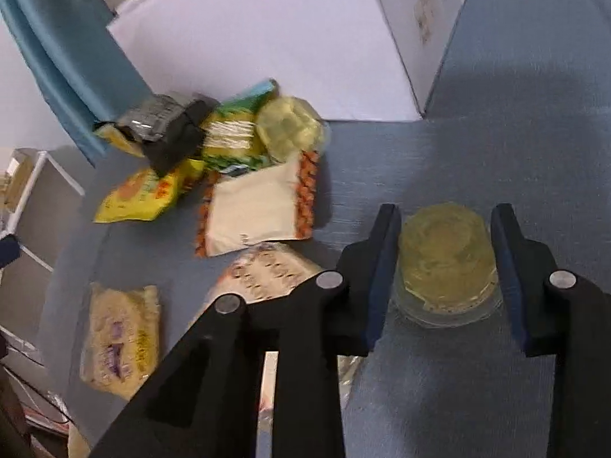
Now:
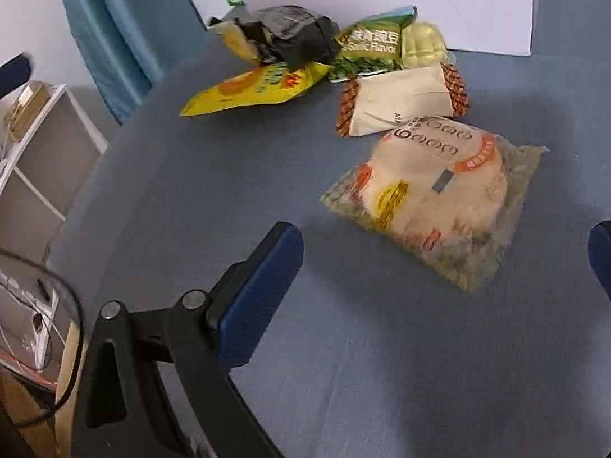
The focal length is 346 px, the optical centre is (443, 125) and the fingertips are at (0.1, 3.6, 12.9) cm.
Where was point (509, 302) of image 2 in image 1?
out of view
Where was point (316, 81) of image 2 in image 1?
[193, 180]
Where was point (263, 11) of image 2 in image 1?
[133, 110]
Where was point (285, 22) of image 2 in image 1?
[151, 122]
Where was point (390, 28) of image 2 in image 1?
[242, 117]
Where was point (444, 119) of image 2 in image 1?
[281, 248]
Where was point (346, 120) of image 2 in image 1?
[204, 239]
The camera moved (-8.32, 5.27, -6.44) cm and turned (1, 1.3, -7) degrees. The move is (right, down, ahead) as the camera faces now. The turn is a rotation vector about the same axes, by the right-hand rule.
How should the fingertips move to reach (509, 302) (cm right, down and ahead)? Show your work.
In image 1: out of view, so can't triangulate
Estimated depth ≈ 13.8 cm
Right of the camera ≈ 3.0 cm
Down from the camera ≈ 7.9 cm
From the fingertips = (right, down, depth) − fingertips = (3.0, 7.9, 13.8) − (0.1, 3.6, 12.9) = (2.9, 4.3, 0.9) cm
If I closed now, would that point be between the fingertips? no
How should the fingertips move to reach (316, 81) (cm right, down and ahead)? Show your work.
In image 1: (193, 180)
Lens distortion: too large to triangulate
Estimated depth ≈ 25.2 cm
Right of the camera ≈ -9.7 cm
Down from the camera ≈ -3.4 cm
From the fingertips = (right, down, depth) − fingertips = (-9.7, -3.4, 25.2) − (0.1, 3.6, 12.9) = (-9.8, -7.0, 12.3) cm
If I closed now, would that point be between the fingertips? no
